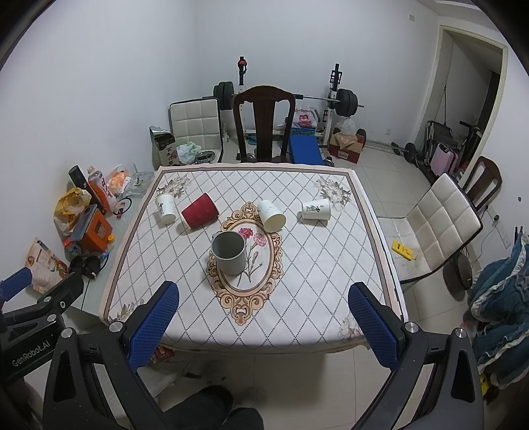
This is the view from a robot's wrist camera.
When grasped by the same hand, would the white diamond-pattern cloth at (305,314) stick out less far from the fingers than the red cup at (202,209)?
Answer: no
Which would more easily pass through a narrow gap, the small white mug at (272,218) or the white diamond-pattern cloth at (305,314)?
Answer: the small white mug
